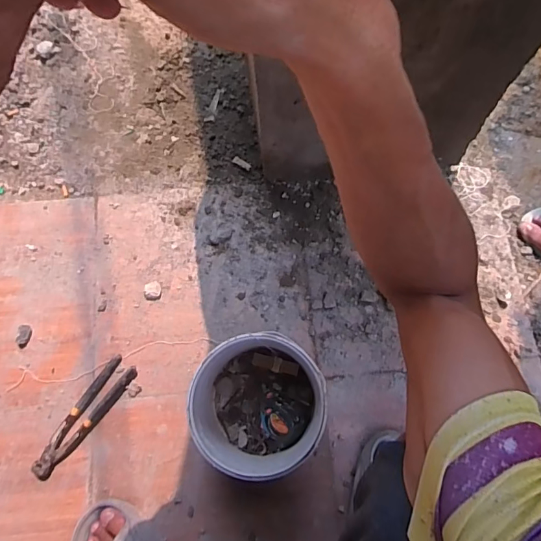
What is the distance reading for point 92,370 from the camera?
2.545ft

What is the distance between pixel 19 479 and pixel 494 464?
767mm

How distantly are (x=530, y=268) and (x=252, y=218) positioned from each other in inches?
21.85

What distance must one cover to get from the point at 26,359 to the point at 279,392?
1.506 feet

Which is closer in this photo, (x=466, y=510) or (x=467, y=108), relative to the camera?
(x=466, y=510)

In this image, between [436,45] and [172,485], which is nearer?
[436,45]

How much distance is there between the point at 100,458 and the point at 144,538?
0.150 meters

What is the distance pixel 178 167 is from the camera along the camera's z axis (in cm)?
89.0

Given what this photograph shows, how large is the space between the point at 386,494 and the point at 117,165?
0.792 meters

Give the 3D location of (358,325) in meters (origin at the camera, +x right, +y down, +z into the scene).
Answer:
(0.160, 0.101, 0.797)

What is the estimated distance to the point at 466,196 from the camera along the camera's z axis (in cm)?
87.1

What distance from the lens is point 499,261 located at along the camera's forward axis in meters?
0.836

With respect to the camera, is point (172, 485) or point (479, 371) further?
point (172, 485)

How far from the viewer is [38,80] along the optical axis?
89.7cm

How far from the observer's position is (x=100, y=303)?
32.12 inches

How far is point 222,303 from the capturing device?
810 millimetres

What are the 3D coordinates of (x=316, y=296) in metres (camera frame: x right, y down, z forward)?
(0.085, 0.049, 0.811)

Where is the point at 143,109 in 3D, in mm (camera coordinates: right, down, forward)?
(-261, -332, 899)

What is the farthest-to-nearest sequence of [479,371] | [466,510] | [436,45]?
[436,45] → [479,371] → [466,510]

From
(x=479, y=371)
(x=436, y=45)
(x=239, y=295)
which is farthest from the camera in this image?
(x=239, y=295)

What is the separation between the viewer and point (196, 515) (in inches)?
27.76

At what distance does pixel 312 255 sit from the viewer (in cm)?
83.3

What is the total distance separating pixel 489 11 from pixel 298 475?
71.3 cm
